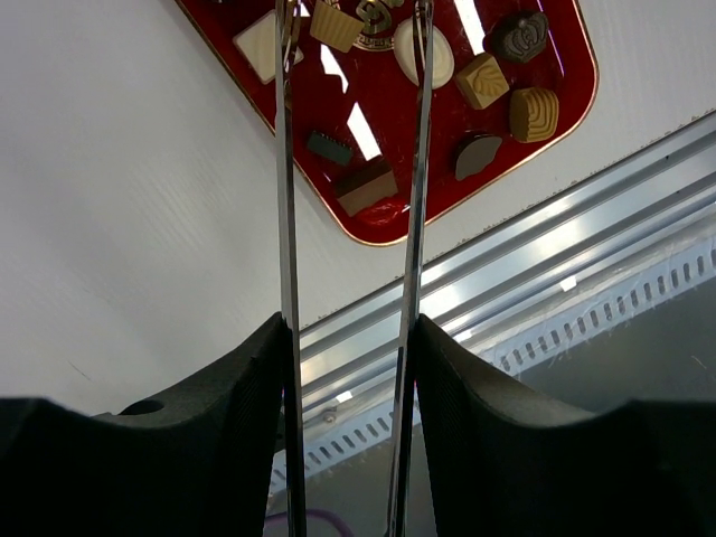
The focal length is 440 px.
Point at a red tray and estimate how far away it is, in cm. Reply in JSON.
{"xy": [378, 88], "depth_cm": 24.3}
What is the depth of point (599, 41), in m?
0.25
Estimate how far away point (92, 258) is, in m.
0.27
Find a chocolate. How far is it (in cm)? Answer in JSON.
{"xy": [518, 39], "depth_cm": 22.7}
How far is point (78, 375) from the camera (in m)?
0.30
